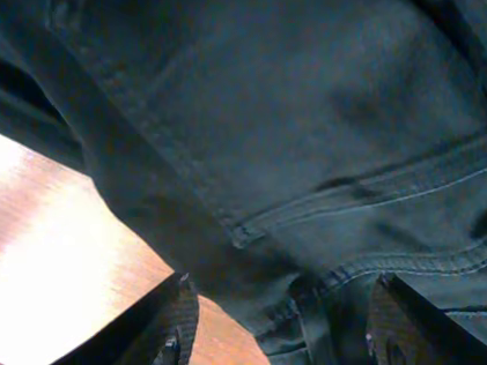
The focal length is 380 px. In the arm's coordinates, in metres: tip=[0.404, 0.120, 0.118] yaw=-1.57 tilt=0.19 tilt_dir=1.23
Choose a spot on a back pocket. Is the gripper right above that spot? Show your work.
Back pocket: at (342, 123)
Going straight down, the gripper lands at: (323, 139)
Error right in the image ~ 0.010 m
Error up in the image ~ 0.010 m
Image right, in the arm's axes = (cos(yaw), sin(yaw)) = (cos(-1.57), sin(-1.57)) = (0.001, -1.000)
Image up, in the arm's axes = (-sin(yaw), cos(yaw)) = (1.000, 0.001)
Move = error right * image right + error up * image up = 0.010 * (0.001, -1.000) + 0.010 * (1.000, 0.001) = (0.010, -0.010) m
Goal = tip + move = (0.404, 0.120) + (0.010, -0.010) = (0.414, 0.110) m
Length of the move = sqrt(0.010**2 + (-0.010)**2) = 0.014 m
Lined up (within 0.02 m)? 0.014 < 0.02, so yes
